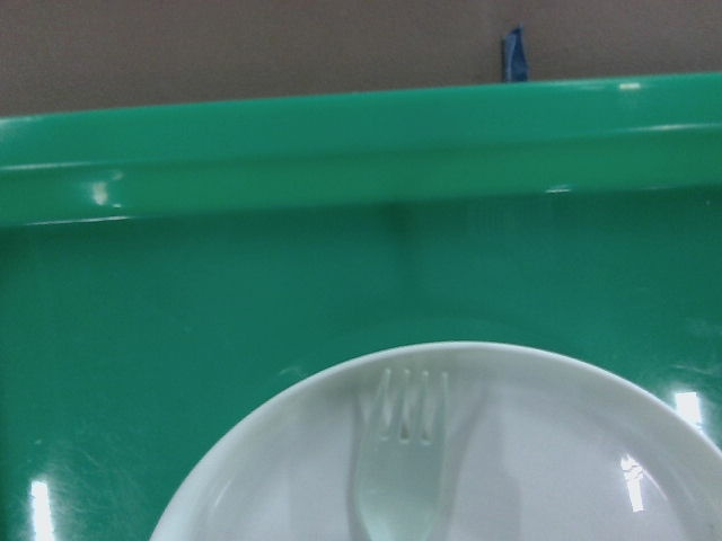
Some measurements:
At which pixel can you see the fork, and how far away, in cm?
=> (404, 461), 15.3cm
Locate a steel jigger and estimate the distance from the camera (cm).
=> no steel jigger visible
